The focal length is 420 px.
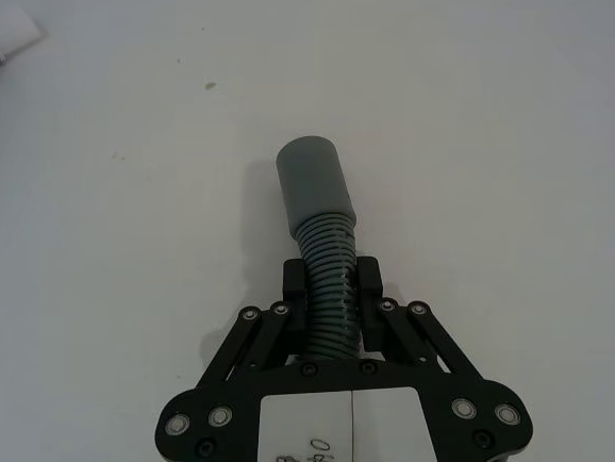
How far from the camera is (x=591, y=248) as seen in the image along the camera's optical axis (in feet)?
0.640

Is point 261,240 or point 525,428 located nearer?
point 525,428

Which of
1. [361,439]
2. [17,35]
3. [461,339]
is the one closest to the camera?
[361,439]

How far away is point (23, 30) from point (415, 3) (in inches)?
9.22

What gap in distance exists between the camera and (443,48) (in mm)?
238

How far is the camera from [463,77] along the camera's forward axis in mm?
231

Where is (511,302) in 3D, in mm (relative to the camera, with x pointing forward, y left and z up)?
(187, -92, -32)

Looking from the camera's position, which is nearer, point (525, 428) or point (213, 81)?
point (525, 428)

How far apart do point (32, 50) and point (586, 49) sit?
0.325 metres

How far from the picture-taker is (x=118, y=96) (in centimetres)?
23.7

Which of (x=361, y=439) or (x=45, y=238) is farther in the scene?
(x=45, y=238)

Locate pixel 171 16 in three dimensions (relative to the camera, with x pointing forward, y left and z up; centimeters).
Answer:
(25.6, 8.3, 13.2)

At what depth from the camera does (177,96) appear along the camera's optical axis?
0.235 m

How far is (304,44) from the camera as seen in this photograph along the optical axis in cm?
24.5

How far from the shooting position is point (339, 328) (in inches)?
6.24

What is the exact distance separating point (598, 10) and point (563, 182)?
0.117 metres

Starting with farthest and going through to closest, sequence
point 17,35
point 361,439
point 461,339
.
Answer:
point 17,35 > point 461,339 > point 361,439

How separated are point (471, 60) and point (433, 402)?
0.199 metres

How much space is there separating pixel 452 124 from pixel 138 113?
17.1cm

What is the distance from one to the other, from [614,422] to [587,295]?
52 mm

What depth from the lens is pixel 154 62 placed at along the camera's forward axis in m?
0.244

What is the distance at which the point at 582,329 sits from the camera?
182mm

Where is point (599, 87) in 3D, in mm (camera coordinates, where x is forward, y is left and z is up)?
(224, -158, 78)
